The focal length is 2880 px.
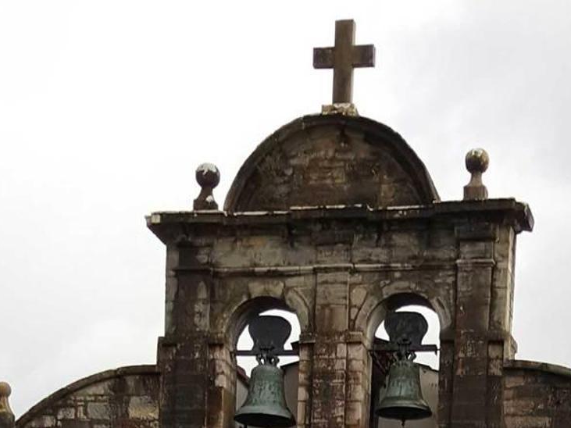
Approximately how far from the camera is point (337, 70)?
3154 centimetres

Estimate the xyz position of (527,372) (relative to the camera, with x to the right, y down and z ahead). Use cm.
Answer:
(250, 163, 2968)

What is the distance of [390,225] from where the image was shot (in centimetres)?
3047

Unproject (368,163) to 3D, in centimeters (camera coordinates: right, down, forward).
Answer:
(89, -54, 3102)

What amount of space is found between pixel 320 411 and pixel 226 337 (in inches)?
55.1

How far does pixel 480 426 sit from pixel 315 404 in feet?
5.94

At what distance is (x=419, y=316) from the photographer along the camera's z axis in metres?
30.9

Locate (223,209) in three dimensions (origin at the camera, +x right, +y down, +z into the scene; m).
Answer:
(-0.66, -0.05, 31.03)

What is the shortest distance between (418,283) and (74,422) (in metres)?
4.00

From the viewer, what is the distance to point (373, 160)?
31019 mm

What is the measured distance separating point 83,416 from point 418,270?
394 cm

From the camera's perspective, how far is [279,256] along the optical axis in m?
30.8

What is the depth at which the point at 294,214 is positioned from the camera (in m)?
30.7

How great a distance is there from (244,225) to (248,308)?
0.89 metres

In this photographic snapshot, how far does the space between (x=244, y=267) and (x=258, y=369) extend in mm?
1122

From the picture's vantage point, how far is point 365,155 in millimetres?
31037

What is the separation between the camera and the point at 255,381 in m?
30.9

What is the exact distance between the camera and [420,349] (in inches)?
1213
